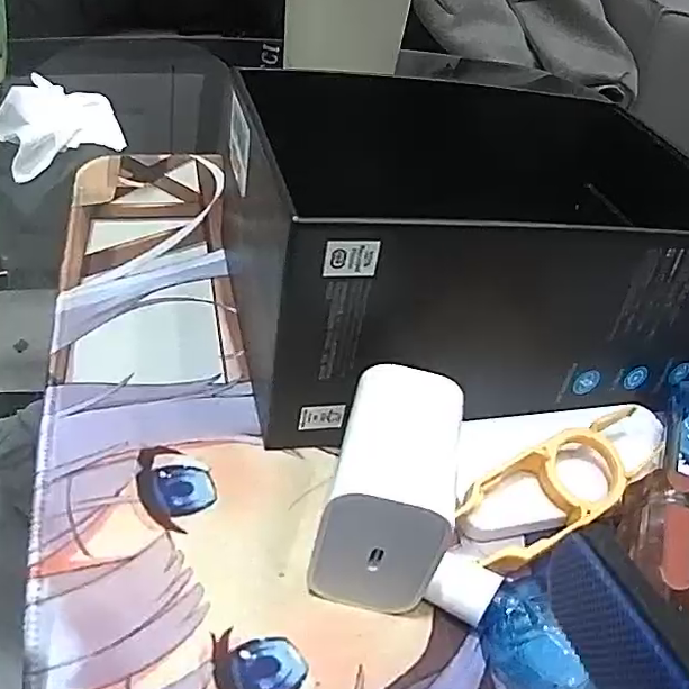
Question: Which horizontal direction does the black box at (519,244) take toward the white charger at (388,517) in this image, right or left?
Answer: left

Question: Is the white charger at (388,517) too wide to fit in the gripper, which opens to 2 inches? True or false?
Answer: false

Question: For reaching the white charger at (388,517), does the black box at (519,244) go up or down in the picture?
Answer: down

